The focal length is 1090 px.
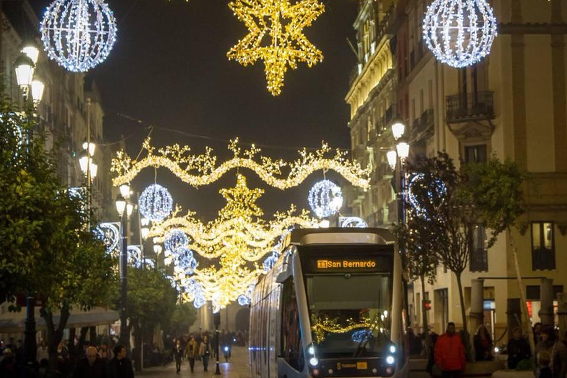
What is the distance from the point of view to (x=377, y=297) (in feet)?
64.2

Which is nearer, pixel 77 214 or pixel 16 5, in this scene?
pixel 77 214

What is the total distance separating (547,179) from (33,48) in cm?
2834

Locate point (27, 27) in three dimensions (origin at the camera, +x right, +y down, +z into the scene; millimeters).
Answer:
(-12236, -7709, 52055)

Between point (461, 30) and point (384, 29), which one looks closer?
point (461, 30)

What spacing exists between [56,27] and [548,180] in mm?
29923

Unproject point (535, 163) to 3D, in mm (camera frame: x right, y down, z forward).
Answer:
(10531, -1044, 45296)

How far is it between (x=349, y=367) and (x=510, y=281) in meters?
26.7

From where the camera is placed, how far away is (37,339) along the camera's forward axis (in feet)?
187

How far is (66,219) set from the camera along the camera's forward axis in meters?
21.2

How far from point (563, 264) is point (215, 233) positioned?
17374 millimetres

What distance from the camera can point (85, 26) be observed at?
1942cm

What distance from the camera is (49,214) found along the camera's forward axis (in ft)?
67.9

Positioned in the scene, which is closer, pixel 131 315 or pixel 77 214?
pixel 77 214

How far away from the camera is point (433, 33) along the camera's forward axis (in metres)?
21.6

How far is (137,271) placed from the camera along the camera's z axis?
195 ft

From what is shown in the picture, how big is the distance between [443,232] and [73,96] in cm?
4655

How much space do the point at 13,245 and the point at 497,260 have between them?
2955 centimetres

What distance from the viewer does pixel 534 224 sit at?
149 feet

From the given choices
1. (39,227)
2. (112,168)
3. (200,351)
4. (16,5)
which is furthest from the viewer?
(200,351)

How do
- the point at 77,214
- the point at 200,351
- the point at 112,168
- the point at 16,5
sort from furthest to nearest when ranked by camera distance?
the point at 200,351, the point at 16,5, the point at 112,168, the point at 77,214

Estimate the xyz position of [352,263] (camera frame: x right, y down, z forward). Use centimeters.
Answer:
(125, 134, 1980)

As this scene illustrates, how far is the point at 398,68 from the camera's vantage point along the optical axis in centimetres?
6303
